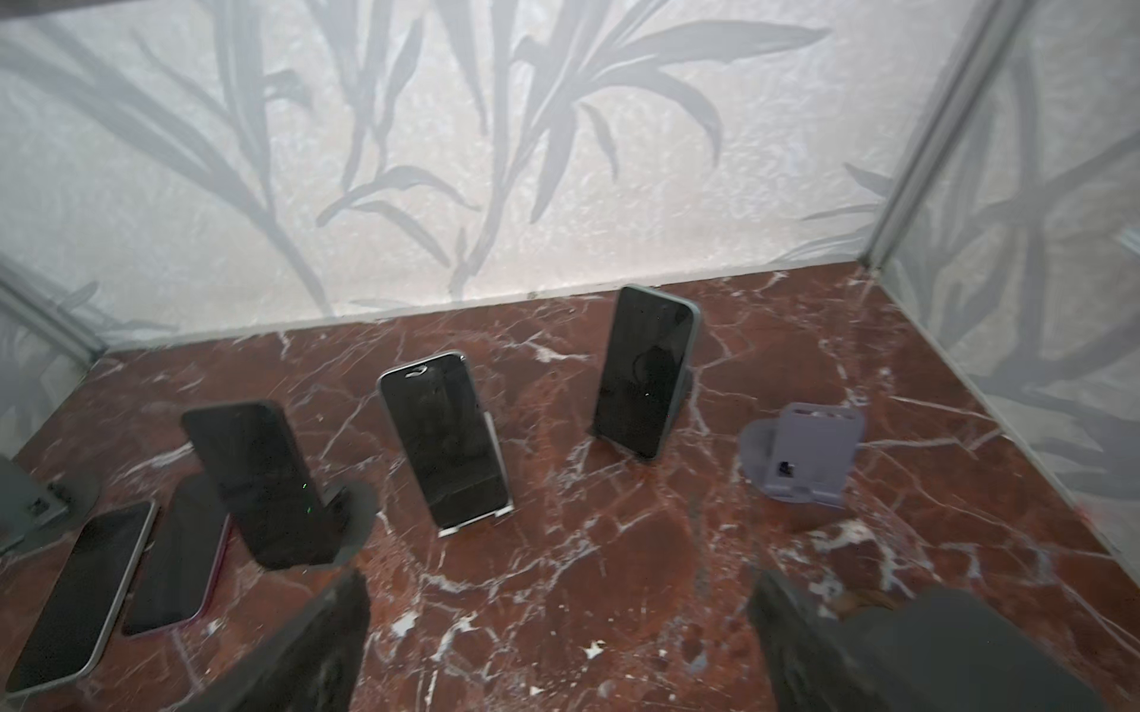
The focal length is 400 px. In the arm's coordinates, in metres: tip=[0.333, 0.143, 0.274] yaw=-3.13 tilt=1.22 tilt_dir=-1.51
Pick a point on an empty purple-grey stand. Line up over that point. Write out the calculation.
Empty purple-grey stand: at (802, 453)
Spot straight below the gripper: (606, 703)
Error right in the image ≈ 0.177 m
Error up in the image ≈ 0.141 m
Image right, in the arm's axes = (cos(yaw), sin(yaw)) = (cos(-3.13), sin(-3.13)) = (-1.000, -0.012)
Image up, in the arm's axes = (-sin(yaw), cos(yaw)) = (0.012, -1.000)
Move = error right × image right + error up × image up = 0.177 × (-1.000, -0.012) + 0.141 × (0.012, -1.000) = (-0.175, -0.143) m
Target = tip + move = (0.333, 0.143) + (-0.175, -0.143) = (0.158, 0.000) m
Distance to move = √((-0.175)² + (-0.143)²) = 0.226 m
Lined up to begin with (within 0.02 m)? 0.226 ≥ 0.02, so no
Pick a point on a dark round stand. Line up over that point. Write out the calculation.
Dark round stand: at (359, 511)
Spot straight below the gripper: (606, 703)
Error right in the image ≈ -0.232 m
Error up in the image ≈ 0.147 m
Image right, in the arm's axes = (cos(yaw), sin(yaw)) = (cos(-3.13), sin(-3.13)) = (-1.000, -0.012)
Image up, in the arm's axes = (-sin(yaw), cos(yaw)) = (0.012, -1.000)
Move = error right × image right + error up × image up = -0.232 × (-1.000, -0.012) + 0.147 × (0.012, -1.000) = (0.234, -0.144) m
Target = tip + move = (0.333, 0.143) + (0.234, -0.144) = (0.567, -0.001) m
Distance to move = √(0.234² + (-0.144)²) = 0.275 m
Lined up to begin with (within 0.02 m)? 0.275 ≥ 0.02, so no
